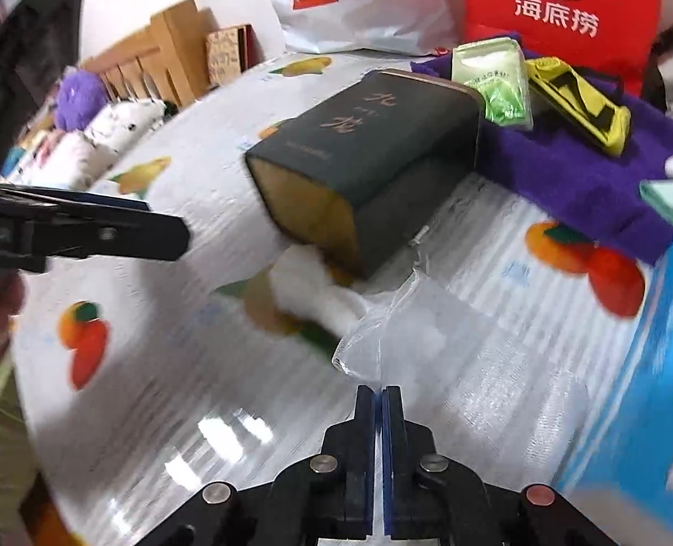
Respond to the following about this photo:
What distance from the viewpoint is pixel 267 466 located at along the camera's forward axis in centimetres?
13.0

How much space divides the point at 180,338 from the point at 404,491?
0.154m

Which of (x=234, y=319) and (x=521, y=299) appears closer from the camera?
(x=521, y=299)

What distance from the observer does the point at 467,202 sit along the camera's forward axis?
0.198 m

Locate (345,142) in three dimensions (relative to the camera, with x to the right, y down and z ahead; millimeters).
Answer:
(3, -60, 149)

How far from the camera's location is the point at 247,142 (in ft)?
0.959

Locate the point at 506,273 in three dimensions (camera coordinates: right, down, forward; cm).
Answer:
(8.9, -0.1, 16.6)

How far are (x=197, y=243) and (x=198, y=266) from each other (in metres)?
0.022

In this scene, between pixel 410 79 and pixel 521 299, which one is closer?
pixel 521 299

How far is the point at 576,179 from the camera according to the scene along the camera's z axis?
15.6 centimetres

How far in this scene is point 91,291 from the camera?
22.3 centimetres

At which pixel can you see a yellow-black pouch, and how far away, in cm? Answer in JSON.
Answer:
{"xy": [582, 98], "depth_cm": 21.1}

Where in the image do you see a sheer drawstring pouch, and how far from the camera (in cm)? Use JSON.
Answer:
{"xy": [459, 342], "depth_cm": 14.6}

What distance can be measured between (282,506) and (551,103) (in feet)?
0.973

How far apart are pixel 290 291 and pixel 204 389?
0.067 m

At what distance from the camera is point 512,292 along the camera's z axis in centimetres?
15.8

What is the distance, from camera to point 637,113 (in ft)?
0.709

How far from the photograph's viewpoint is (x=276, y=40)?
0.649m
